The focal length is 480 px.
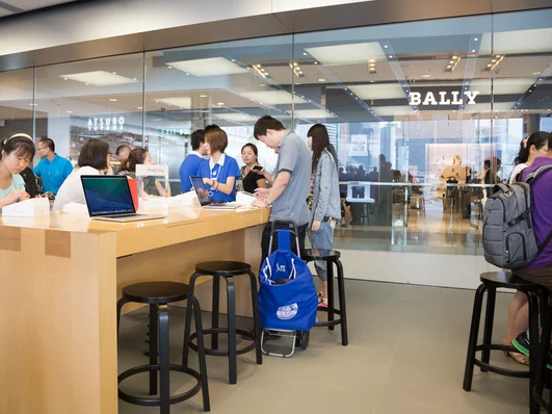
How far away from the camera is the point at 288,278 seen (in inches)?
123

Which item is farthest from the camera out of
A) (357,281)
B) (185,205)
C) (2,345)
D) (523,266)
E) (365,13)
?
(357,281)

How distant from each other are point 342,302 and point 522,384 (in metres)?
1.17

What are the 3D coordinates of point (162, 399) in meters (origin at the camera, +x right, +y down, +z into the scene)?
(-0.47, 0.80, 2.00)

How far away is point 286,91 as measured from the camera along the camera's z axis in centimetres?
578

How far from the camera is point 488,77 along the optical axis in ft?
16.7

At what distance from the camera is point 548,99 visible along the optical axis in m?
5.20

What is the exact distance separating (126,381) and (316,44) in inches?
165

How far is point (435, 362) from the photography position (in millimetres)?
3003

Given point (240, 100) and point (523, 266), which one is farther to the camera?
point (240, 100)

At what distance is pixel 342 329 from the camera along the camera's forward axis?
10.9ft

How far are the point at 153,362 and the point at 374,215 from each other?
144 inches

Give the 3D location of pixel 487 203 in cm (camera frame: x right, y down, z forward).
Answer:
(117, -2, 266)

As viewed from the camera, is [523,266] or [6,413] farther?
[523,266]

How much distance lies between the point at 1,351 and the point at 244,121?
4.46 meters

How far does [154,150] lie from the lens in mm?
6662

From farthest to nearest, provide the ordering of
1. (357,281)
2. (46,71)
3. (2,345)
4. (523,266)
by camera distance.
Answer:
(46,71) > (357,281) > (523,266) > (2,345)

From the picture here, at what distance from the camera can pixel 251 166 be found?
17.9 feet

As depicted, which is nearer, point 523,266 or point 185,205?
point 523,266

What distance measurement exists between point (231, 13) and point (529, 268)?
3587 millimetres

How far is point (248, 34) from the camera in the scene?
5.35m

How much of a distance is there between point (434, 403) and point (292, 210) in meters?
1.50

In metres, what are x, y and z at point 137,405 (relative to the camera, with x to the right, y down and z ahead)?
(-0.65, 0.92, 2.24)
